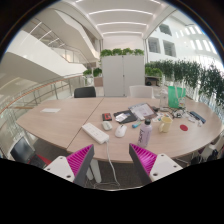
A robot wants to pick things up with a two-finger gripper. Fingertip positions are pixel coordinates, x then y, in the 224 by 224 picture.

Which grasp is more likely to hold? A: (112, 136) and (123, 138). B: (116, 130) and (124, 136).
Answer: B

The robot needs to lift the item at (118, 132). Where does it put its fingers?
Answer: [[115, 130], [127, 133]]

